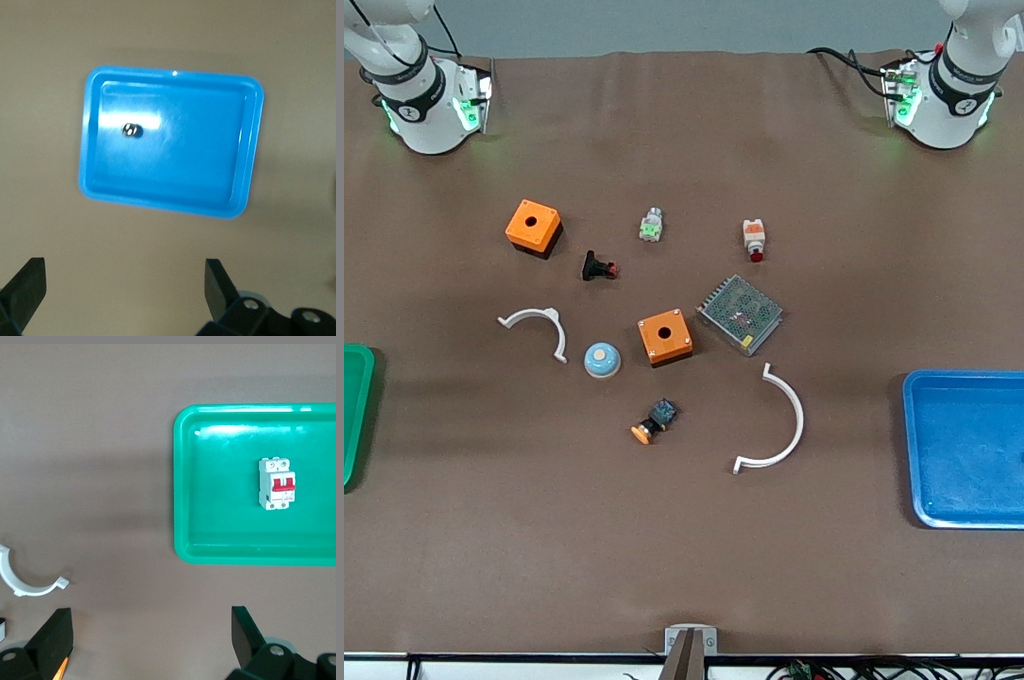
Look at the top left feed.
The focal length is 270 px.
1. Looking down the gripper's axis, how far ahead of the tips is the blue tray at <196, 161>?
0.384 metres more.
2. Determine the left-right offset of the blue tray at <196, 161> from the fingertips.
Around 0.118 metres to the right.
